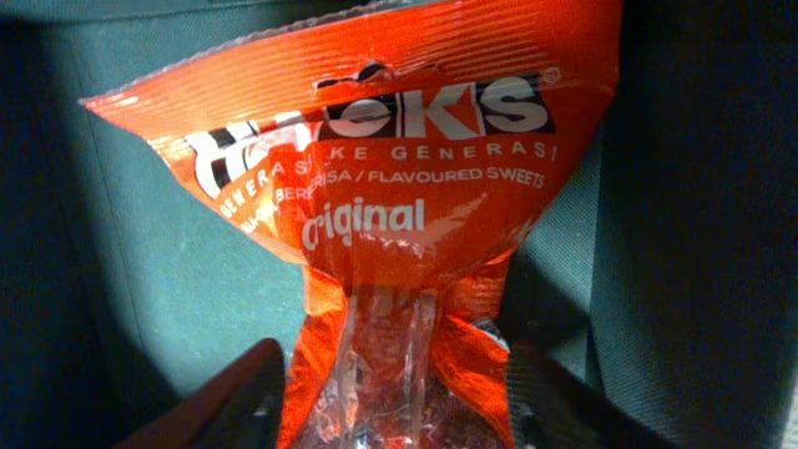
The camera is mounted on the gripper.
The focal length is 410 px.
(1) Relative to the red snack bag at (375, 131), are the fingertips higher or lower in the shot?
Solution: lower
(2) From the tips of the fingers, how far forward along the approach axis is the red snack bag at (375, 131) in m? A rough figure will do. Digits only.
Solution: 0.02
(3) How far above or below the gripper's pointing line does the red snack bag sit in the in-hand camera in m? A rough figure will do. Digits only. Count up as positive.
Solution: 0.05
